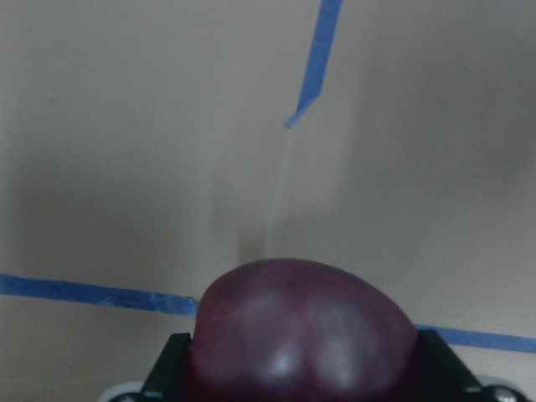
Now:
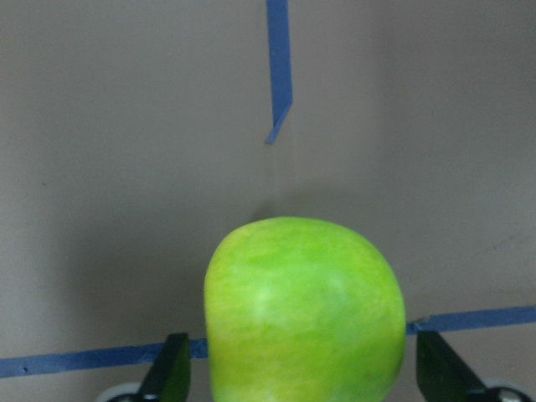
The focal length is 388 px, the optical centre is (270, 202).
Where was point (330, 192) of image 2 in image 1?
[329, 187]
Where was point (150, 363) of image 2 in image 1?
[112, 307]
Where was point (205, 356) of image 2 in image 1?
[169, 312]
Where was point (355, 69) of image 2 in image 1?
[383, 82]
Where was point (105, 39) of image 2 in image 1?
out of view
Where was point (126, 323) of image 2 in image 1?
[98, 262]
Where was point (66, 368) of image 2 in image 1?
[22, 293]
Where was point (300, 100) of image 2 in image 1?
[327, 95]
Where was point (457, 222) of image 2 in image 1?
[430, 245]
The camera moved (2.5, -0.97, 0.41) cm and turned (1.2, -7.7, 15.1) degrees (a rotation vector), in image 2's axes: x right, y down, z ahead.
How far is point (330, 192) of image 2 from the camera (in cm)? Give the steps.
In image 1: (329, 187)
Lens distortion: small
Without the rotation = (329, 187) rotated by (-1.2, 7.7, -15.1) degrees = (378, 172)
Parallax in x = 378 - 330 = 48 px
Pixels from centre = 378 - 270 = 108 px
Depth = (focal length × move right - pixels from centre × move ahead) / parallax = (388 × 2.5 - 108 × 0.41) / 48 = (970 - 44.28) / 48 = 925.72 / 48 = 19.3 cm
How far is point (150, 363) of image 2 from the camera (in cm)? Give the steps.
In image 1: (112, 307)
Lens distortion: small
Without the rotation = (112, 307) rotated by (-1.2, 7.7, -15.1) degrees = (201, 341)
Parallax in x = 201 - 150 = 51 px
Pixels from centre = 201 - 270 = -69 px
Depth = (focal length × move right - pixels from centre × move ahead) / parallax = (388 × 2.5 - (-69) × 0.41) / 51 = (970 - (-28.29)) / 51 = 998.29 / 51 = 19.6 cm
